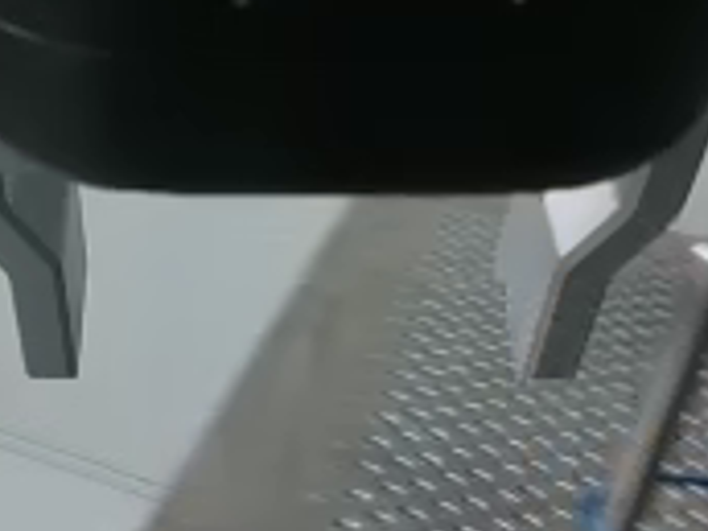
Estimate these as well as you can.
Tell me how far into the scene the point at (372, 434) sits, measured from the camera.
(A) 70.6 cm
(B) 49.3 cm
B
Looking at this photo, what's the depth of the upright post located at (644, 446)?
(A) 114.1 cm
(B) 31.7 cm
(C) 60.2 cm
B
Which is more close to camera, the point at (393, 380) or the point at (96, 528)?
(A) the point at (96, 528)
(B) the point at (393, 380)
B
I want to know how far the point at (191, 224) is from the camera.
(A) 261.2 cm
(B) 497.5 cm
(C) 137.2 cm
C
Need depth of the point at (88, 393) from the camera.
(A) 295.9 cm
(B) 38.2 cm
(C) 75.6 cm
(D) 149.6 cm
D
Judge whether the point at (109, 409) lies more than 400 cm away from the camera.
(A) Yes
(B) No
B
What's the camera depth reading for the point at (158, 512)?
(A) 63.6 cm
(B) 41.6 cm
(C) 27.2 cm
B
